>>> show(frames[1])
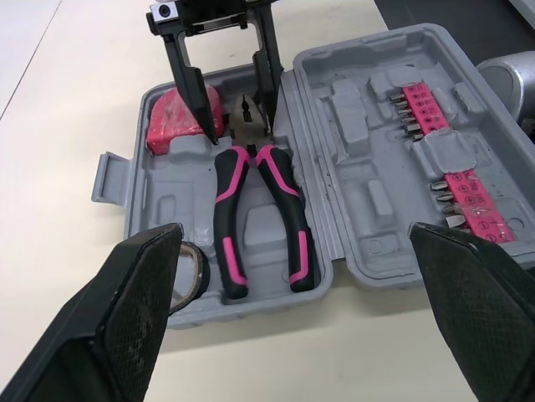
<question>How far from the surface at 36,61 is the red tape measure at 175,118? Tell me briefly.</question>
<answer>Somewhere around 30.3 centimeters.</answer>
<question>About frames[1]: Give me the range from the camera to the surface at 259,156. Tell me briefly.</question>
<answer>Approximately 21.3 centimeters.</answer>
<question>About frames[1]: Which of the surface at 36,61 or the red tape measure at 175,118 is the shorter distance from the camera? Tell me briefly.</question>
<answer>The red tape measure at 175,118, I think.</answer>
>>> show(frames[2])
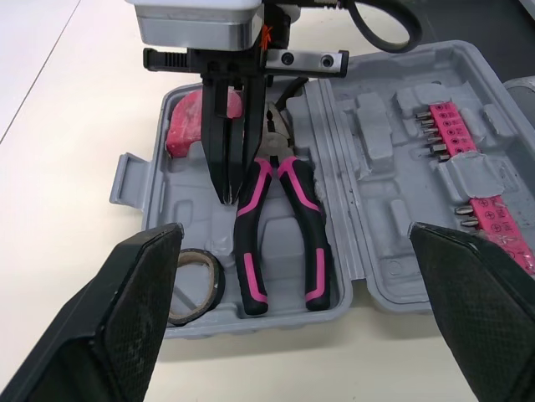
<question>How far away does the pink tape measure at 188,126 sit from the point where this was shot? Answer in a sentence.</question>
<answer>The depth is 24.5 centimeters.</answer>
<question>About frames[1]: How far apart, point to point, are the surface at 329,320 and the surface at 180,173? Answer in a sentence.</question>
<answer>My estimate is 14.4 centimeters.</answer>
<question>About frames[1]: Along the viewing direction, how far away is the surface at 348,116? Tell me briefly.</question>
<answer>Depth: 22.7 centimeters.</answer>
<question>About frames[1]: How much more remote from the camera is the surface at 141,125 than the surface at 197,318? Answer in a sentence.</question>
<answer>It's 8.6 centimeters farther away.</answer>
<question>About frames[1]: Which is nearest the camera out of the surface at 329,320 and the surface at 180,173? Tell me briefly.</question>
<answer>The surface at 329,320, I think.</answer>
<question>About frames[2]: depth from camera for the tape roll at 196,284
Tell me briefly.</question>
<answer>19.4 centimeters, roughly.</answer>
